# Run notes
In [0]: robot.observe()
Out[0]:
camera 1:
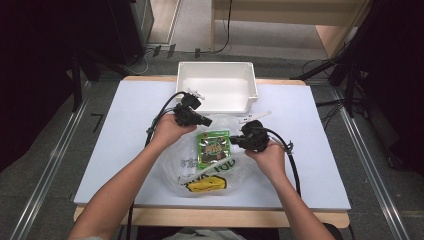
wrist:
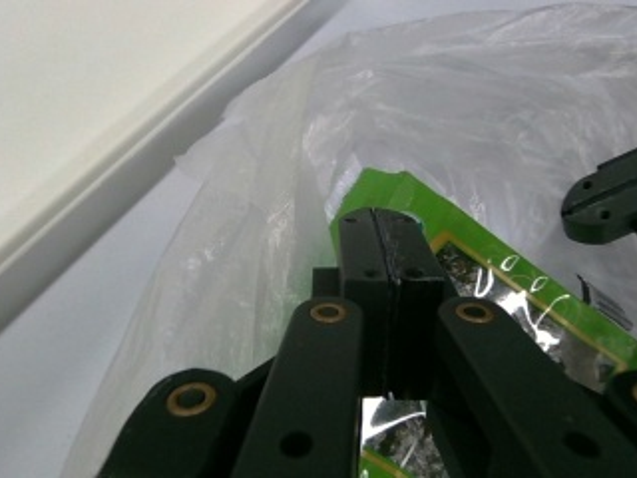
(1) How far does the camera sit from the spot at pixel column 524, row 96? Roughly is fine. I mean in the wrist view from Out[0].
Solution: Estimated at 0.23 m.
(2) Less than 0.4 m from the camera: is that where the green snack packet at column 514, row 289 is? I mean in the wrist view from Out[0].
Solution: Yep.
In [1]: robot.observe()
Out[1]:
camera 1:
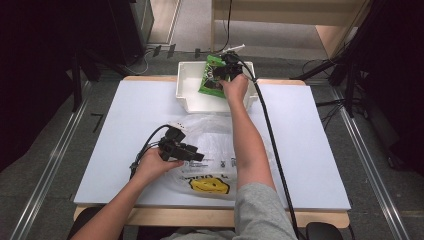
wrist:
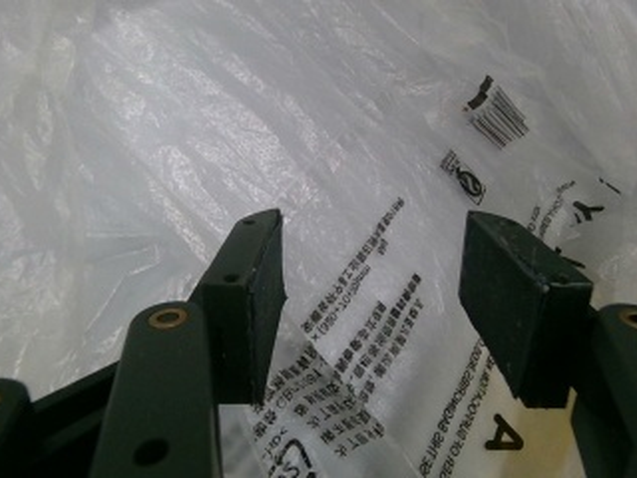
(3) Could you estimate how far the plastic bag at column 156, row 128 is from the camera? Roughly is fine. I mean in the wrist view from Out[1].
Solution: The camera is 0.13 m from the plastic bag at column 156, row 128.
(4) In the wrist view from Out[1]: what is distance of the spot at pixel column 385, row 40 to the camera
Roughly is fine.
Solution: Roughly 0.17 m.
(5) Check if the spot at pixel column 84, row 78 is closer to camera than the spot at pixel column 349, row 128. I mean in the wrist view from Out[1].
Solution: Yep.
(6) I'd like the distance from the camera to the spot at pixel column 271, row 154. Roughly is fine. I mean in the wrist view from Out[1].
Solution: Looks like 0.14 m.
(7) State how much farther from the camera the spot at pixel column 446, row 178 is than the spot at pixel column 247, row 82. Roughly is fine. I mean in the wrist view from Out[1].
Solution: By about 0.02 m.
